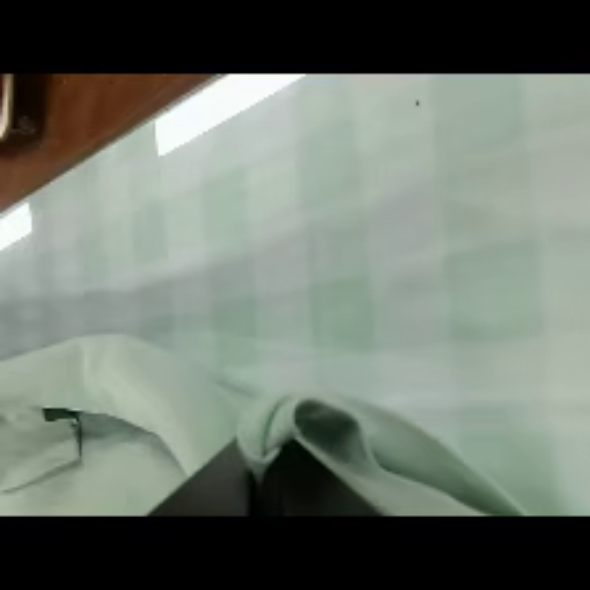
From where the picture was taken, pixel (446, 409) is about 265 millimetres away.
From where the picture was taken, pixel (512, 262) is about 241 millimetres away.
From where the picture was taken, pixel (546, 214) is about 234 millimetres away.
